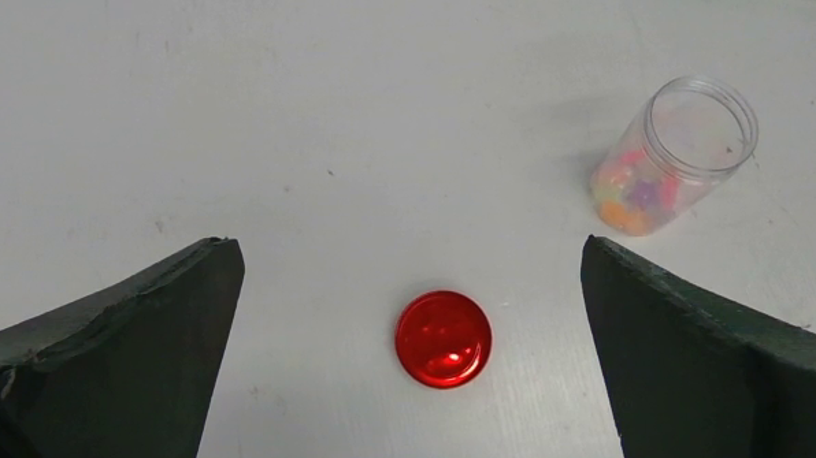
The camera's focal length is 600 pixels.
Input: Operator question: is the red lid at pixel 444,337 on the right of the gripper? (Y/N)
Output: Y
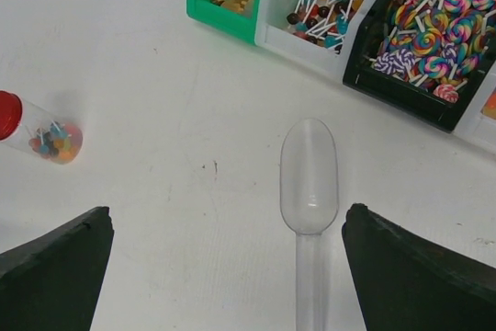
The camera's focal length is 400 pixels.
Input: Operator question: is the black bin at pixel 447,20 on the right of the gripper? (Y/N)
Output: Y
